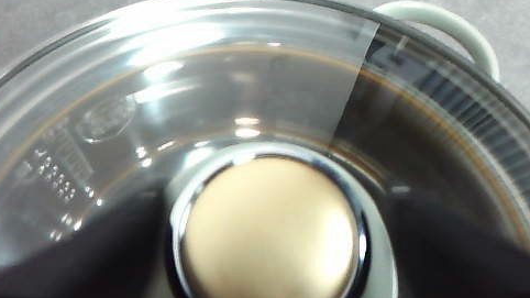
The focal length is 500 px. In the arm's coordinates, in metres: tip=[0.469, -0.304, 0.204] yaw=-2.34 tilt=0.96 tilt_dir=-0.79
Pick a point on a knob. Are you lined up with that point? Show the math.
Knob: at (273, 245)
Going straight down, the gripper lands at: (275, 192)
Gap right in the picture ≈ -0.001 m
Gap up in the picture ≈ -0.018 m
Picture right, in the arm's axes = (cos(yaw), sin(yaw)) = (cos(-2.34), sin(-2.34)) = (-0.696, -0.718)
Picture up, in the arm's axes = (-sin(yaw), cos(yaw)) = (0.718, -0.696)
Move = gap right · picture right + gap up · picture up = -0.001 · (-0.696, -0.718) + (-0.018) · (0.718, -0.696) = (-0.012, 0.013) m
Goal = tip + move = (0.469, -0.304) + (-0.012, 0.013) = (0.457, -0.291) m
Length of the move = √((-0.012)² + 0.013²) = 0.018 m
Lined up (within 0.02 m)? 0.018 < 0.02, so yes
